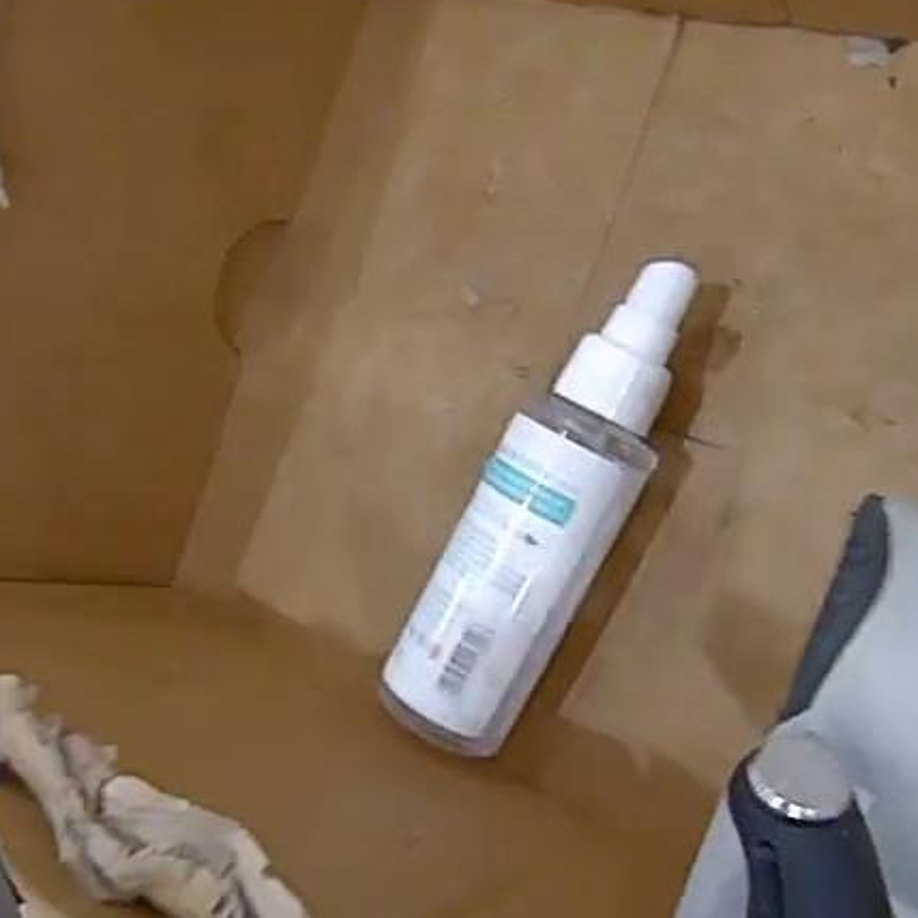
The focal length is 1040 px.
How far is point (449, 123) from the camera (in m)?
0.319
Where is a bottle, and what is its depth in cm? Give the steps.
Pixel: (567, 470)
Edges: (422, 737), (680, 262)
Apparent span = √((680 − 422)² + (737 − 262)²) = 541 px
Physical span ≈ 14.1 cm
Distance from the camera = focal length × physical span ÷ apparent span = 1040 × 14.1 ÷ 541 = 27.1 cm
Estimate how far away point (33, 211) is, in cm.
26.8
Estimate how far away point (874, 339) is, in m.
0.251
